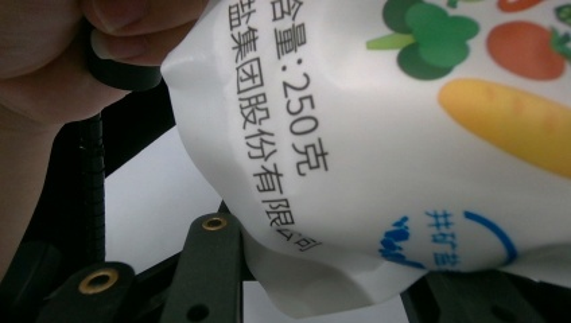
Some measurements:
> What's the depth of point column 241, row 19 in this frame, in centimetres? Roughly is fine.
5
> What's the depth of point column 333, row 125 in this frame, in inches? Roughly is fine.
2
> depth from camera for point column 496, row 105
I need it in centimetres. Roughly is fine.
4
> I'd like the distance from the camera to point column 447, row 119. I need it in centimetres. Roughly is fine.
4
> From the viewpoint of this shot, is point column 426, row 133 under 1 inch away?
nope
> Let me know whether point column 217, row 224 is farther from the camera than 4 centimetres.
yep
